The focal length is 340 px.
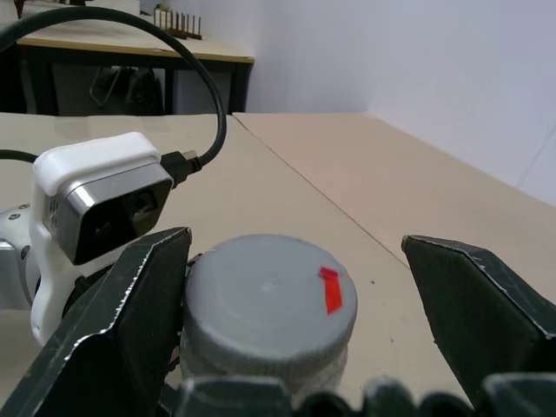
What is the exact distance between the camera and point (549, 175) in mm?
574

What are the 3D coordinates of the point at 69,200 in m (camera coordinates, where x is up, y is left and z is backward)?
(0.002, 0.071, -0.118)

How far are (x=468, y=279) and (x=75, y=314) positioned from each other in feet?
0.26

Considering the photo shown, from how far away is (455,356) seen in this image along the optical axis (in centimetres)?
7.8

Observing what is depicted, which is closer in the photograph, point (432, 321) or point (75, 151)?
point (432, 321)

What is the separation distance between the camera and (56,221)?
0.421 ft

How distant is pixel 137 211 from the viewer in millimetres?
143

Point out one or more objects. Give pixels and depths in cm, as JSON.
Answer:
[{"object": "lid", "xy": [268, 295], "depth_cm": 8.2}]

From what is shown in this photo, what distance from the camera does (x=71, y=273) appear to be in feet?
0.50

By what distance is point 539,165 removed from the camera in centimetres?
58.4

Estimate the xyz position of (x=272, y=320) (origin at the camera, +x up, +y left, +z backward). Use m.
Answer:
(-0.025, 0.000, -0.076)

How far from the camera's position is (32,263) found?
16.5 cm

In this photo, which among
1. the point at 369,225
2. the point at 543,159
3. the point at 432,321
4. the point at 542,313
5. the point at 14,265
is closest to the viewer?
the point at 542,313

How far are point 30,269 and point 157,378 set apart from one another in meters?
0.13

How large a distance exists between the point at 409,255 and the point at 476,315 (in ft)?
0.10

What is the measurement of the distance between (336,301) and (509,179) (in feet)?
2.25

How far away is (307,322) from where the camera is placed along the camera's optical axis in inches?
3.17

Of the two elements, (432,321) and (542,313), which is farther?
(432,321)
